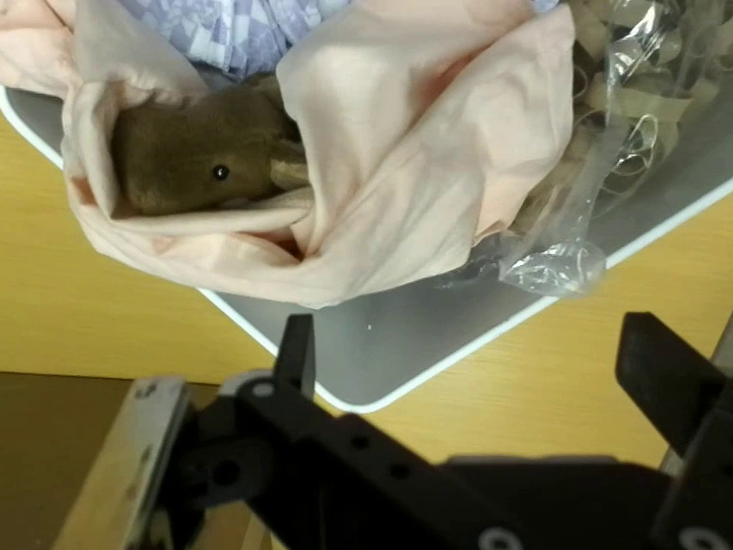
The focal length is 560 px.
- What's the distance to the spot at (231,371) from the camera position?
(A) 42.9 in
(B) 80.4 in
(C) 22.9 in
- (C) 22.9 in
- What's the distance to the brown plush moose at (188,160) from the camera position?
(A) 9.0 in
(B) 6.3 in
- (A) 9.0 in
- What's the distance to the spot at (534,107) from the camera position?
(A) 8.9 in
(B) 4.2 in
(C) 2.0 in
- (A) 8.9 in
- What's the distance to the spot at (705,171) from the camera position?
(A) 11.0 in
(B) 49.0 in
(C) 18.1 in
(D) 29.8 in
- (A) 11.0 in
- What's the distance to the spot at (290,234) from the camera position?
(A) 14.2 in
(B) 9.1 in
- (B) 9.1 in
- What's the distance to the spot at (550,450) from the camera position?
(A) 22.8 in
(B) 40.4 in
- (A) 22.8 in
